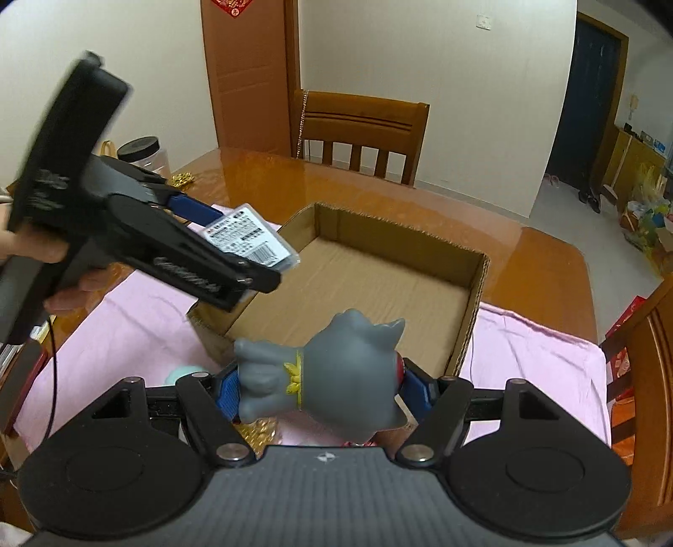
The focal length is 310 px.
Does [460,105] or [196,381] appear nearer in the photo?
[196,381]

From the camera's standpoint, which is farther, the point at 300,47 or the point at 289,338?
the point at 300,47

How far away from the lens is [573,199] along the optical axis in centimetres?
227.4

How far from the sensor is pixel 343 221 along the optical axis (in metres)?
0.435

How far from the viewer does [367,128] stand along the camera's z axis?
31.13 inches

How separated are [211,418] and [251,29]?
2.070 meters

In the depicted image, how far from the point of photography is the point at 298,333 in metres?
0.350

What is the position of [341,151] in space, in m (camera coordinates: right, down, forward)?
(0.105, -0.991, 2.107)

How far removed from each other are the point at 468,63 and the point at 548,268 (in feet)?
5.379

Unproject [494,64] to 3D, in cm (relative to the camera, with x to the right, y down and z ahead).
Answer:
(97.3, -130.5, 126.8)

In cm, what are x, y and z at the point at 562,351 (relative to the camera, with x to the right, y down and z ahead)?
(31.8, 8.4, 32.9)

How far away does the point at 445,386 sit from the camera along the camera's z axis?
101mm

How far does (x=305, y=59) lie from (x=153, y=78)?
1.229 meters

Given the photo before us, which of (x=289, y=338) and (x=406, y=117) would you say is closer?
(x=289, y=338)

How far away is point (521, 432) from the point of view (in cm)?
5.6

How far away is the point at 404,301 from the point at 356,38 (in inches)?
79.02

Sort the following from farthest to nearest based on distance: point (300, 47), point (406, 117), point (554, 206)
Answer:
point (554, 206) > point (300, 47) > point (406, 117)

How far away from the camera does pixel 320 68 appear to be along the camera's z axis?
5.937 feet

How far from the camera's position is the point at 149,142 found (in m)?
0.497

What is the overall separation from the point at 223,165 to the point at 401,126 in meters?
0.483

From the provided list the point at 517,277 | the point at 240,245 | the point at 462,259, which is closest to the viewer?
the point at 240,245

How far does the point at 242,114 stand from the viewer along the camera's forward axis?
5.433ft

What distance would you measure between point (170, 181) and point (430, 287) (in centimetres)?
58.5
